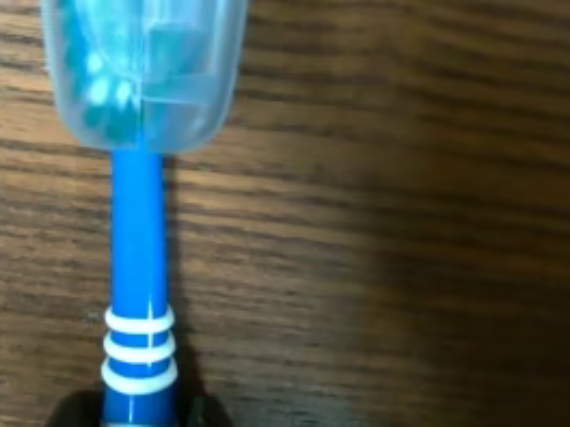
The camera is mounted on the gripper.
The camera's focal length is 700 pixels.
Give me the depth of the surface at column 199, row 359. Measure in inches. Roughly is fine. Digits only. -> 4
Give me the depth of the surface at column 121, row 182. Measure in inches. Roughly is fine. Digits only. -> 3
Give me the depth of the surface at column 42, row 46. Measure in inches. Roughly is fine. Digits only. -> 3
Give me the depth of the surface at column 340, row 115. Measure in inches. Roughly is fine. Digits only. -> 3
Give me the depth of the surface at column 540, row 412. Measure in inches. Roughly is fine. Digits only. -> 4
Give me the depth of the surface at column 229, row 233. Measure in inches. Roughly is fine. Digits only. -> 4
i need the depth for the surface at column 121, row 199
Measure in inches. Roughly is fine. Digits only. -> 3
